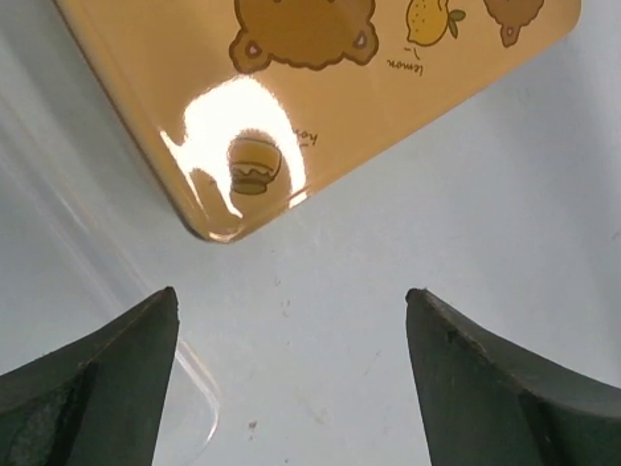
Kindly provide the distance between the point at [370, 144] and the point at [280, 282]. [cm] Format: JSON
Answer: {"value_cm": 8.5}
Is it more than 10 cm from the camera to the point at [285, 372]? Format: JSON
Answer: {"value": true}
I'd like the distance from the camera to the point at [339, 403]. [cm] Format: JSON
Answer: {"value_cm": 27.6}
